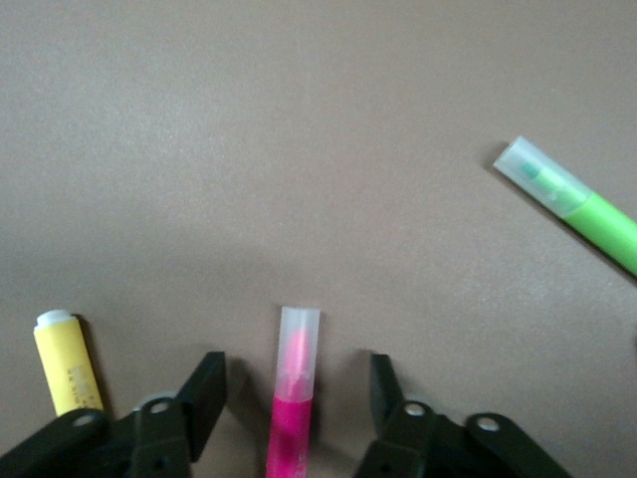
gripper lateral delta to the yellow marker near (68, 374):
9.0 cm left.
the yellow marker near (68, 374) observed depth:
15.1 cm.
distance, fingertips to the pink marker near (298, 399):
1.8 cm.
